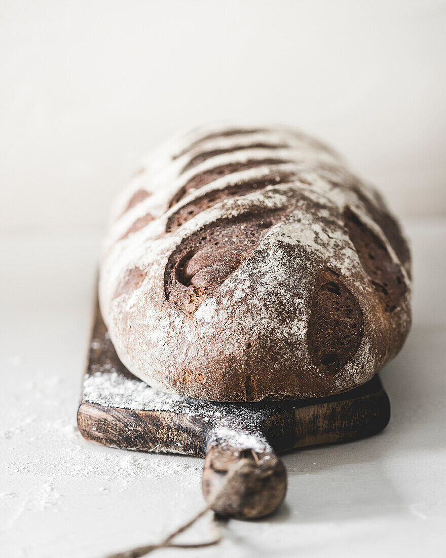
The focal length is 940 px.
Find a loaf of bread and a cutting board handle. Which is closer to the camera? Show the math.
Loaf of bread: at (253, 268), depth ≈ 41.9 cm
Cutting board handle: at (244, 474), depth ≈ 36.1 cm
Comparison: 36.1 < 41.9
Answer: cutting board handle
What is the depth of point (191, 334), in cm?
41.3
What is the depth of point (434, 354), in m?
0.518
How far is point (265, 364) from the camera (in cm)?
40.4
